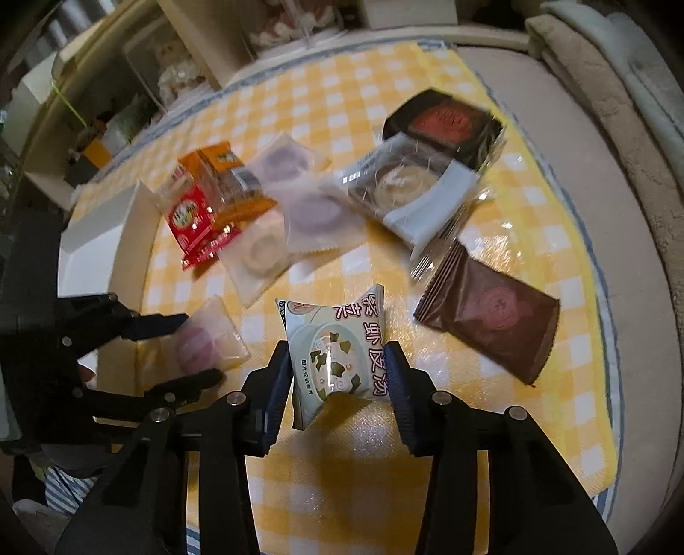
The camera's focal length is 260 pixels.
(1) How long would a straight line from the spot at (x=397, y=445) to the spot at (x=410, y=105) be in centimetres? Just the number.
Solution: 23.2
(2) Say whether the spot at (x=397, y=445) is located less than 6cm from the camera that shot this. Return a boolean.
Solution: false
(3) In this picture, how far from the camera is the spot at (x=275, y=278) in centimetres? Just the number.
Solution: 17.8
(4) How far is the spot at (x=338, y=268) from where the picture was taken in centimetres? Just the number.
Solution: 17.0
